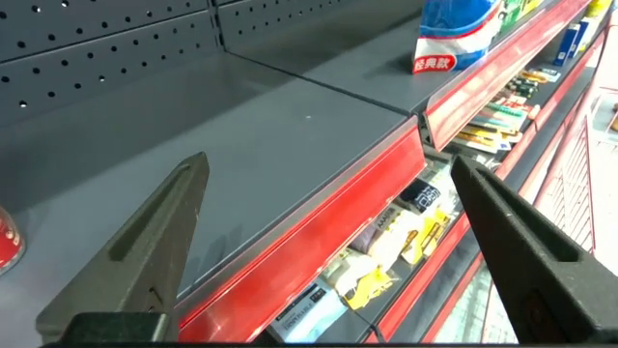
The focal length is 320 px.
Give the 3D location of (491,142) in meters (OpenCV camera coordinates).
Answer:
(0.526, -0.103, 0.915)

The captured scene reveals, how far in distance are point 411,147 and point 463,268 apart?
957 millimetres

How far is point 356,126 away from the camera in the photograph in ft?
0.94

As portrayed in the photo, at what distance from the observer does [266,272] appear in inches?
7.80

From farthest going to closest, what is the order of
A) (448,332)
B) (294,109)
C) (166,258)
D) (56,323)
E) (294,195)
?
(448,332) → (294,109) → (294,195) → (166,258) → (56,323)

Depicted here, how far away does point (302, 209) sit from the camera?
21.6 cm

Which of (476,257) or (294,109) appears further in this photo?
(476,257)

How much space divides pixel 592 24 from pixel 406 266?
4.567 ft

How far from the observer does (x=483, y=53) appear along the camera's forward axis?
0.35 meters

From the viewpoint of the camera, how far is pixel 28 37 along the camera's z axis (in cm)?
32.7

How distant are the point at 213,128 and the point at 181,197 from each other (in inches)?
8.44

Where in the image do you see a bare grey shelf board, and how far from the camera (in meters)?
[290,146], 0.271 meters

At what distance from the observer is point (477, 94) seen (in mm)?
349

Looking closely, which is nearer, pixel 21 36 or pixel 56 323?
pixel 56 323

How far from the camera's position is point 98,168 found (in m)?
0.27

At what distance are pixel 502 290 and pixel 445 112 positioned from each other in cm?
24.8

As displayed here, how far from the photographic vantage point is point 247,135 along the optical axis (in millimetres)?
289

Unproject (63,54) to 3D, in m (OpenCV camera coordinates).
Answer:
(-0.268, -0.135, 0.349)
